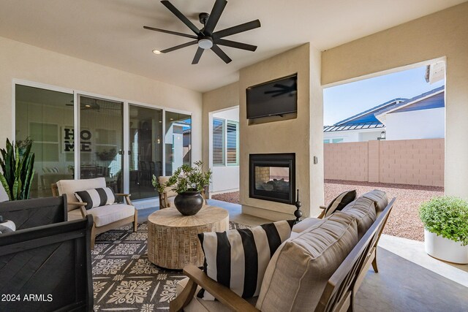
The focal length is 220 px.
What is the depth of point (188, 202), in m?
2.459
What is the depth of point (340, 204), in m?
2.045
